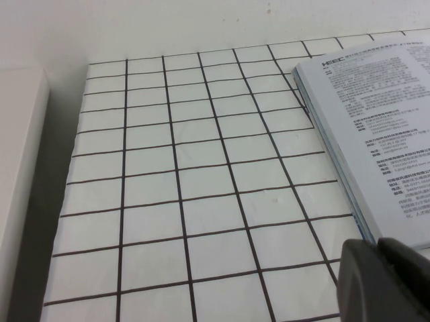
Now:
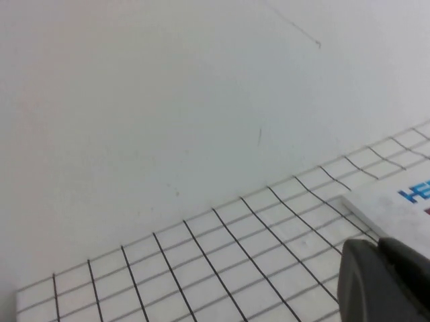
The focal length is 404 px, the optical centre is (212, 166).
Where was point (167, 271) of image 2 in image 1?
[242, 79]
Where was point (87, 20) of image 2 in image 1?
out of view
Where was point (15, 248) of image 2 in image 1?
[98, 13]
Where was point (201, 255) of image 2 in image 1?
[281, 74]
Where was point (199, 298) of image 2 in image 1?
[270, 106]
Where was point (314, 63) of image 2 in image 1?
out of view
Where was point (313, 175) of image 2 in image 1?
[427, 30]
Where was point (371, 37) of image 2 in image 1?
out of view
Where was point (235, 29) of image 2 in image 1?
out of view
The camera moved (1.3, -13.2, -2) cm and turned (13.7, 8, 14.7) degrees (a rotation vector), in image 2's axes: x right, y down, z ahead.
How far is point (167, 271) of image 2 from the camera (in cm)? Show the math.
Same point in image 1: (242, 79)
Lens distortion: small
Without the rotation = (242, 79) rotated by (-13.7, -8, -14.7) degrees = (175, 178)
Shift in y = 178 - 271 = -93 px
Pixels from centre = 178 - 166 = 12 px
Depth = (focal length · move down - pixels from centre · move ahead) / shift = (404 · (-13.2) - 12 · (-2)) / (-93) = (-5332.8 - (-24)) / (-93) = -5308.8 / (-93) = 57.1 cm
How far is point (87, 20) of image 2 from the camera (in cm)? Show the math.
Same point in image 1: out of view, so can't triangulate
Depth ≈ 47.9 cm
